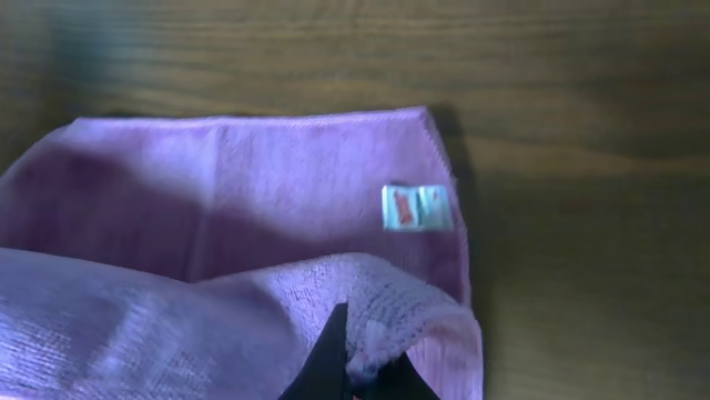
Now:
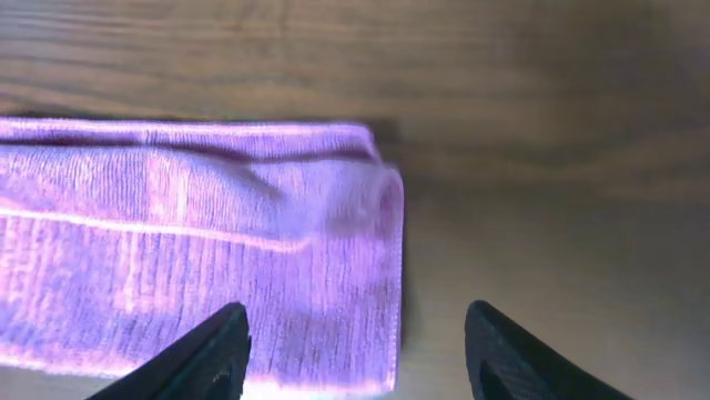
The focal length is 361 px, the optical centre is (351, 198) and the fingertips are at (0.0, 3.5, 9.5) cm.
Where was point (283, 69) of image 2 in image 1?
[352, 64]
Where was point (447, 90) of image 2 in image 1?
[518, 81]
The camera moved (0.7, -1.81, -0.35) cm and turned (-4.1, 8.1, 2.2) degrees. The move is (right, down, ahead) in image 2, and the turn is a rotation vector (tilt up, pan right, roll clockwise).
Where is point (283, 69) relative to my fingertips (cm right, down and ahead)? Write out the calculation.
In image 1: (352, 64)
Lens distortion: small
Without the rotation = (352, 64) rotated by (4.1, -8.1, -2.2) degrees = (294, 33)
Parallax in y = 33 − 69 = -36 px
Pixels from centre = 33 − 198 = -165 px
Depth = (focal length × move down − pixels from centre × move ahead) ÷ parallax = (361 × (-1.81) − (-165) × (-0.35)) ÷ (-36) = (-653.41 − 57.75) ÷ (-36) = -711.16 ÷ (-36) = 19.8 cm
Right of the camera = (x − centre x) × depth ÷ focal length = (283 − 351) × 19.8 ÷ 361 = -3.7 cm
Down from the camera = (y − centre y) × depth ÷ focal length = (69 − 198) × 19.8 ÷ 361 = -7.1 cm
Offset = (right, down, depth) − fingertips = (-3.7, -7.1, 19.8) − (0.0, 3.5, 9.5) = (-3.7, -10.6, 10.3) cm
Would the fingertips close on that exact spot? no
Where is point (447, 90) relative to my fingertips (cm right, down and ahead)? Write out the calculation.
In image 1: (518, 81)
Lens distortion: small
Without the rotation = (518, 81) rotated by (4.1, -8.1, -2.2) degrees = (458, 53)
Parallax in y = 53 − 90 = -37 px
Pixels from centre = 53 − 198 = -145 px
Depth = (focal length × move down − pixels from centre × move ahead) ÷ parallax = (361 × (-1.81) − (-145) × (-0.35)) ÷ (-37) = (-653.41 − 50.75) ÷ (-37) = -704.16 ÷ (-37) = 19.0 cm
Right of the camera = (x − centre x) × depth ÷ focal length = (447 − 351) × 19.0 ÷ 361 = 5.1 cm
Down from the camera = (y − centre y) × depth ÷ focal length = (90 − 198) × 19.0 ÷ 361 = -5.7 cm
Offset = (right, down, depth) − fingertips = (5.1, -5.7, 19.0) − (0.0, 3.5, 9.5) = (5.1, -9.2, 9.5) cm
Would the fingertips close on that exact spot? no
